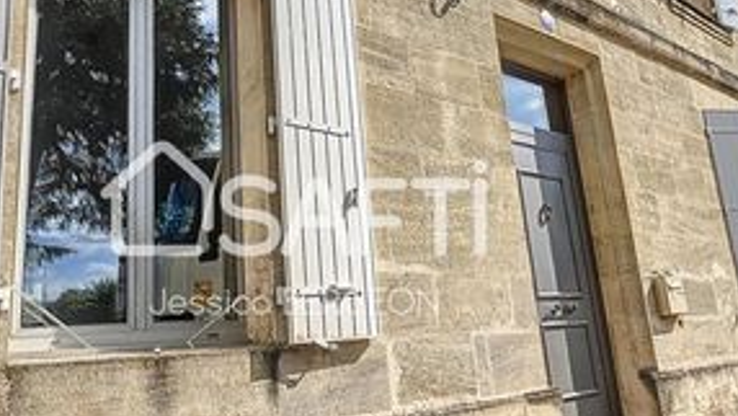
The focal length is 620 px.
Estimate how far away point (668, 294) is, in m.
4.238
